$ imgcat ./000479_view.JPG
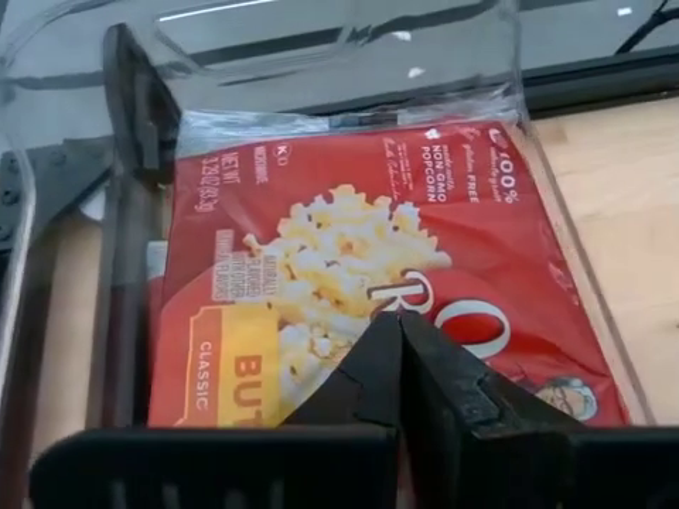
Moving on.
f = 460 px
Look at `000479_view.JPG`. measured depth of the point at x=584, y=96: 234 millimeters
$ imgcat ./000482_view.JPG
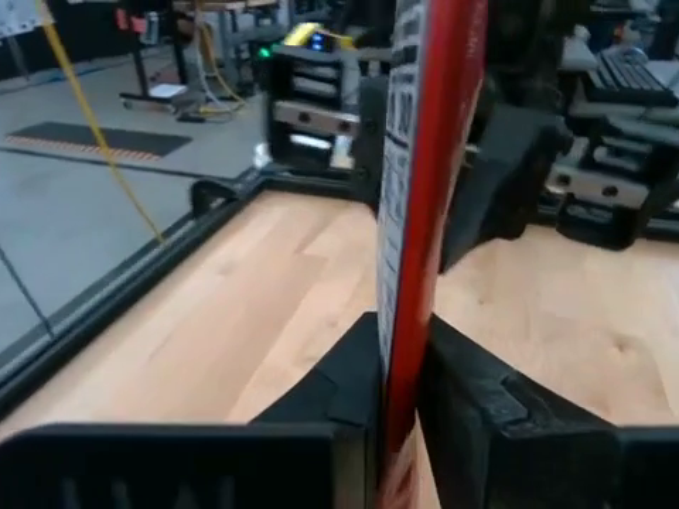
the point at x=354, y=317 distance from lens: 447 millimeters
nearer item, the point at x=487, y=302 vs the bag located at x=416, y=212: the bag located at x=416, y=212
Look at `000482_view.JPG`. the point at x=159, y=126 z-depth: 3884 millimeters
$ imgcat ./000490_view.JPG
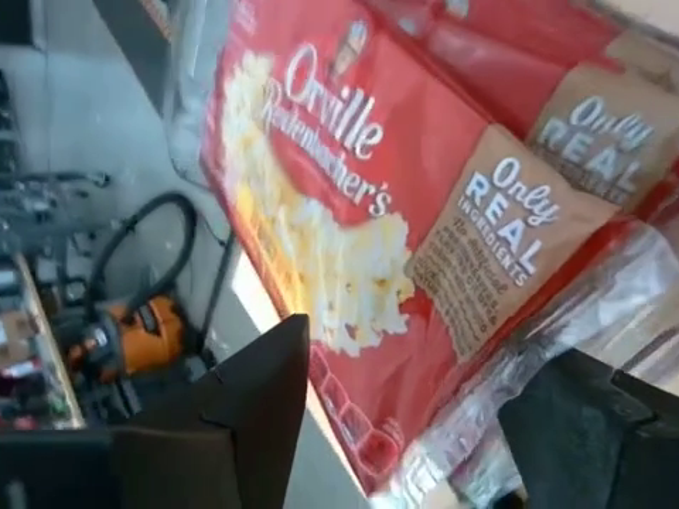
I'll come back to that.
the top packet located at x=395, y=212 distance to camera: 115 millimeters
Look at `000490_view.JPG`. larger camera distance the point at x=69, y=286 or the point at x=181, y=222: the point at x=69, y=286
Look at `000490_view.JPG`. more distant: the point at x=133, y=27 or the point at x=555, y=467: the point at x=133, y=27
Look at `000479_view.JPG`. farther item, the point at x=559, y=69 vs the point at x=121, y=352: the point at x=559, y=69
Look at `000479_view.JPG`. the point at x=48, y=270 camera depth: 231 millimeters
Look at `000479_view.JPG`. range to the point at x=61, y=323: 220 millimeters
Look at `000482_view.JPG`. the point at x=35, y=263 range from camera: 2122 millimeters
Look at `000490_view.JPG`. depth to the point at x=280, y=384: 79 millimeters
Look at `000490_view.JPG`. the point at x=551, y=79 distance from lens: 100 millimeters
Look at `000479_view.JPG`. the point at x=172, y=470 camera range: 35 millimeters
